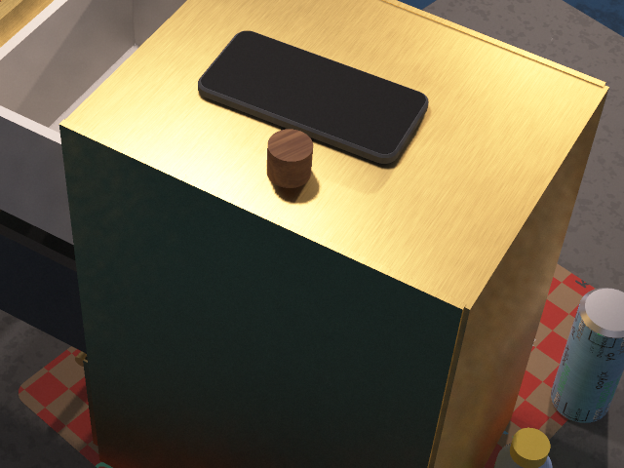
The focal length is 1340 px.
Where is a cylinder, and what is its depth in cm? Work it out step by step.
Position in the image: (290, 158)
Endpoints: (288, 187), (290, 130)
Span in the image = sqrt((290 - 288)^2 + (187 - 130)^2) = 57 px
Physical span: about 3.5 cm
Depth = focal length * physical span / span in the image = 1340 * 3.5 / 57 = 82.3 cm
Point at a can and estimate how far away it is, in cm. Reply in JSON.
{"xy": [592, 358], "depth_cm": 112.3}
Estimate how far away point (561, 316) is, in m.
1.276
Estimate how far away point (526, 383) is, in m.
1.222
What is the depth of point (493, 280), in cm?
79.8
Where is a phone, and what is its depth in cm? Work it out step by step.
Position in the image: (314, 96)
Endpoints: (217, 58), (412, 132)
Span in the image = sqrt((412 - 217)^2 + (132 - 58)^2) = 209 px
Physical span: about 14.0 cm
Depth = focal length * physical span / span in the image = 1340 * 14.0 / 209 = 89.8 cm
